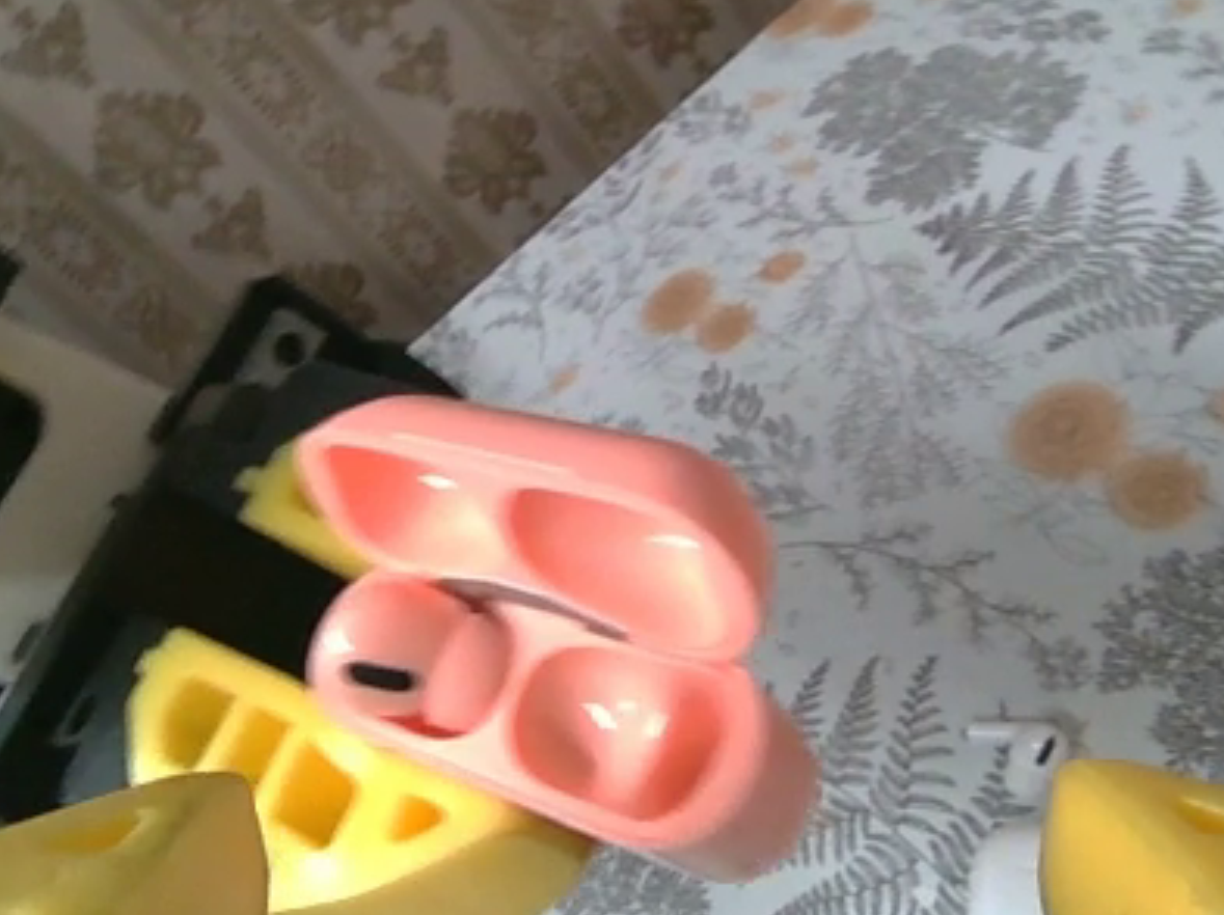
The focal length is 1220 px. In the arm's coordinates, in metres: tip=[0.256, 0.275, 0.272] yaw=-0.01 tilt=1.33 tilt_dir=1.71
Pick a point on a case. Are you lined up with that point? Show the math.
Case: at (543, 633)
Going straight down, the gripper lands: below the picture
Offset right in the picture ≈ -0.021 m
Offset up in the picture ≈ 0.034 m
Picture right, in the arm's axes = (cos(yaw), sin(yaw)) = (cos(-0.01), sin(-0.01)) = (1.000, -0.010)
Picture up, in the arm's axes = (-sin(yaw), cos(yaw)) = (0.010, 1.000)
Move = offset right × picture right + offset up × picture up = -0.021 × (1.000, -0.010) + 0.034 × (0.010, 1.000) = (-0.021, 0.034) m
Goal = tip + move = (0.256, 0.275) + (-0.021, 0.034) = (0.235, 0.309) m
Length of the move = √((-0.021)² + 0.034²) = 0.040 m
Lined up (within 0.02 m)? 0.040 ≥ 0.02, so no
